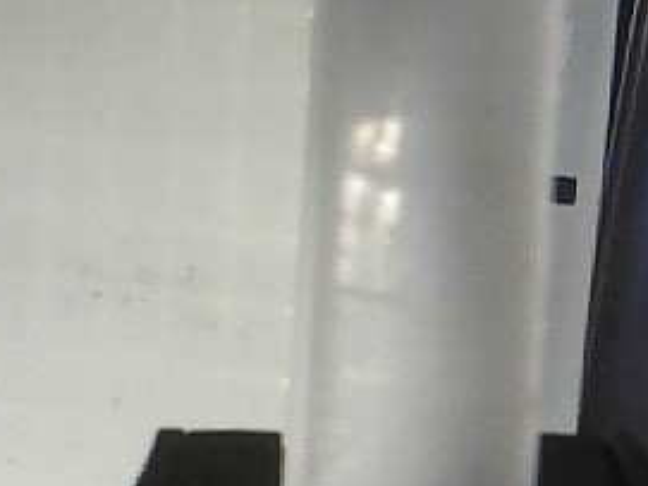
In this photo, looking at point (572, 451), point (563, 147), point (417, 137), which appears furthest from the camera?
point (563, 147)

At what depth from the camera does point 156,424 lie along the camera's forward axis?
34.4 centimetres

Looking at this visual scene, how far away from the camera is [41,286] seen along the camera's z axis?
0.313 metres

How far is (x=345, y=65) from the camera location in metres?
0.087

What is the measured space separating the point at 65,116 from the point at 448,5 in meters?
0.235

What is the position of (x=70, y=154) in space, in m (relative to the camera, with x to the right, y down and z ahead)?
(-0.065, -0.023, 0.310)

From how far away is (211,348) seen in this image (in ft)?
1.083

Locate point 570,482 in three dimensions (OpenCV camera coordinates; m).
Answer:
(0.022, 0.021, 0.104)

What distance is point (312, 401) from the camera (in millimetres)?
87

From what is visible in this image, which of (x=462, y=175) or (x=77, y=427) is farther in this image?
(x=77, y=427)

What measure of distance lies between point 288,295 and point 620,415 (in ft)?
0.371

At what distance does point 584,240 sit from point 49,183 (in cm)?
13.9

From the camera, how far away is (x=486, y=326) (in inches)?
3.40

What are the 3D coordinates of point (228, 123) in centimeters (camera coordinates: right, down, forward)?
(-2.6, -3.2, 31.8)

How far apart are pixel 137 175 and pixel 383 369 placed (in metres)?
0.236

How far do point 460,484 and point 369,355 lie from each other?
0.039 feet

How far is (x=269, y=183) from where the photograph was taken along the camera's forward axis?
0.327 meters

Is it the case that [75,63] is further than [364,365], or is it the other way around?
[75,63]

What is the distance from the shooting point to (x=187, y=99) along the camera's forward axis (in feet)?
1.032

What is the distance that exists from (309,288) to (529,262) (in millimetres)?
16

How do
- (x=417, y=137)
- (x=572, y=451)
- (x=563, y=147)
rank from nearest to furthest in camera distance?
(x=417, y=137) < (x=572, y=451) < (x=563, y=147)

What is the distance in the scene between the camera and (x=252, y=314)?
0.333 metres

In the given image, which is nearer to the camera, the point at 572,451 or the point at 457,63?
the point at 457,63
